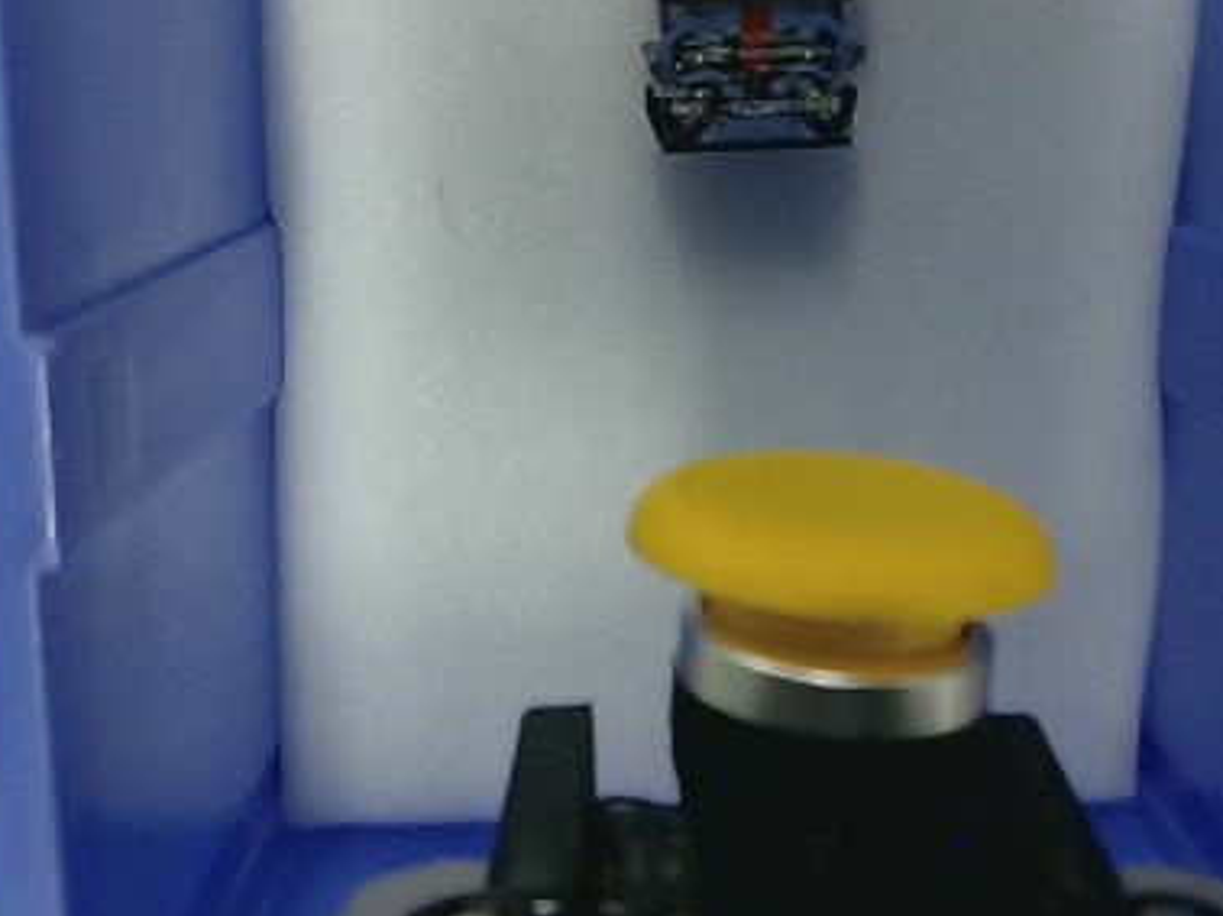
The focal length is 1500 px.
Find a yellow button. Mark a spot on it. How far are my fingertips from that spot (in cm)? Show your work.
Where the fingertips would meet: at (801, 795), depth ~ 16.0 cm
Yellow button: at (810, 535), depth ~ 15.7 cm
Forward = object depth - fingertip depth = 15.7 - 16.0 = -0.3 cm
Right of the fingertips ~ 0.1 cm
Down from the fingertips ~ -2.8 cm
Distance = sqrt(forward**2 + right**2 + down**2) = sqrt((-0.3)**2 + 0.1**2 + (-2.8)**2) = 2.8 cm
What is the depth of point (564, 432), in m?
0.29
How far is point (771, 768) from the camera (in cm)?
14.6
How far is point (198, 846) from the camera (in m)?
0.26
